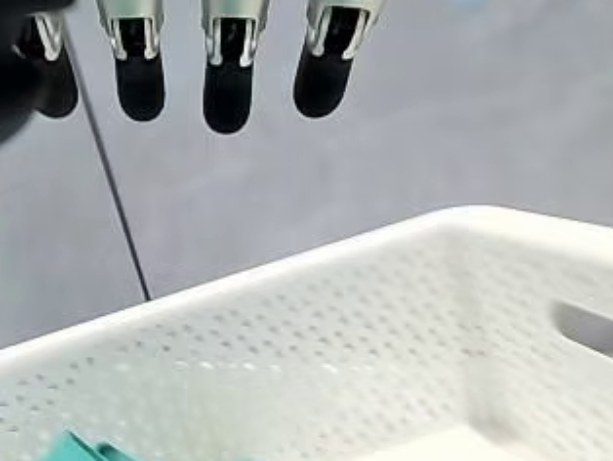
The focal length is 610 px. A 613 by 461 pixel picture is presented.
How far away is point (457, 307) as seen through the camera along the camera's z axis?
410 millimetres

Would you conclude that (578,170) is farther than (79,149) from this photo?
No

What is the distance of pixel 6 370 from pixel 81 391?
0.05 m

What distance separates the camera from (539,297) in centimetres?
35.7

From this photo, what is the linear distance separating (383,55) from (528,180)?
152 mm

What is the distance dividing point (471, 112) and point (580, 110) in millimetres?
73

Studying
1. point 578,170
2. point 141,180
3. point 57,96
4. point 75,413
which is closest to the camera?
point 57,96

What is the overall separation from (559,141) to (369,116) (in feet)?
0.47

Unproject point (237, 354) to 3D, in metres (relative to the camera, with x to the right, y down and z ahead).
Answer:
(-0.044, 0.079, 0.385)

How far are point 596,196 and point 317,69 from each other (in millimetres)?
396

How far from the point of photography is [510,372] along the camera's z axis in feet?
1.27

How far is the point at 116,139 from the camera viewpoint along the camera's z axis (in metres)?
0.63

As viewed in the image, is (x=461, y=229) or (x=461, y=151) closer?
(x=461, y=229)

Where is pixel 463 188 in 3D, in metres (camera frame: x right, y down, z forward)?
(0.125, -0.033, 0.541)

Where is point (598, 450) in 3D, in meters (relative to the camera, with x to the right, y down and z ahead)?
(0.142, 0.110, 0.334)

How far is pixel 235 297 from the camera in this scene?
15.11 inches

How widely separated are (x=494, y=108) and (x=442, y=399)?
0.24m

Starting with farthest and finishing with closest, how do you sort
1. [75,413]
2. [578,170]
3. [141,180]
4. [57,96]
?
[141,180]
[578,170]
[75,413]
[57,96]

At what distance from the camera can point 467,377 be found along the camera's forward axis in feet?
1.36

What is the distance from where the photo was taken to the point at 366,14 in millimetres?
167

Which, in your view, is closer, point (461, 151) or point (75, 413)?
point (75, 413)

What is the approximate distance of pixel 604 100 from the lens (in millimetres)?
500

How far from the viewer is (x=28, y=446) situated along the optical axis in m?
0.34
